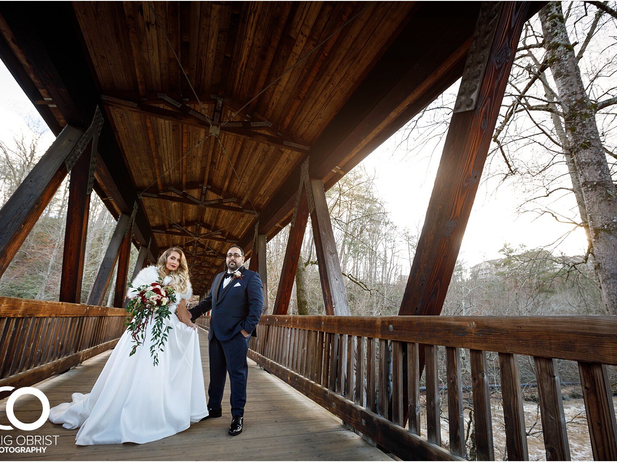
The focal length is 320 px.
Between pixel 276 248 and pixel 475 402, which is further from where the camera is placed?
pixel 276 248

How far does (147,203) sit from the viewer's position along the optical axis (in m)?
7.06

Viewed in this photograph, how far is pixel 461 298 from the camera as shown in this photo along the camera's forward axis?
12.2 metres

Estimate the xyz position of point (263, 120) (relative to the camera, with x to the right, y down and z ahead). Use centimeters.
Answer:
(-54, -135, 393)

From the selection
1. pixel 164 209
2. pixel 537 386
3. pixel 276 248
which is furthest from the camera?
pixel 276 248

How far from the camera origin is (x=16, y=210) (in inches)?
99.6

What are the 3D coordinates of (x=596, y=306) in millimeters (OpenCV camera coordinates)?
(7848, 2063, 8552)

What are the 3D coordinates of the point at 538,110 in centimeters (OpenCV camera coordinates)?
(381, -200, 521)

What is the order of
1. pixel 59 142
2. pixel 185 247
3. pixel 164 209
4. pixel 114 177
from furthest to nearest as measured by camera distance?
pixel 185 247 > pixel 164 209 > pixel 114 177 > pixel 59 142

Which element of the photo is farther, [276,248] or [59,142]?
[276,248]

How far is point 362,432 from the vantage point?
2086mm

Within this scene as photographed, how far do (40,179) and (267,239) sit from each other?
14.6 feet

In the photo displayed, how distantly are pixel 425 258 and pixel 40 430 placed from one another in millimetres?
2620

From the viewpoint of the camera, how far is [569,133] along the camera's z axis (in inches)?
169

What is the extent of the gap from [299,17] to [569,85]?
4.14 m

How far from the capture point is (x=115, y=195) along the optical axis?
516cm

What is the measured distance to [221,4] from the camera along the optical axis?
252cm

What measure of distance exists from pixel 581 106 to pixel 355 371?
458 centimetres

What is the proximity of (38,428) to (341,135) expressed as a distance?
11.4ft

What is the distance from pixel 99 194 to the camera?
17.8 feet

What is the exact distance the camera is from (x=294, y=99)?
347cm

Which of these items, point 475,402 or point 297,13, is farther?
point 297,13

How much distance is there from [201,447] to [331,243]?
2.21 m
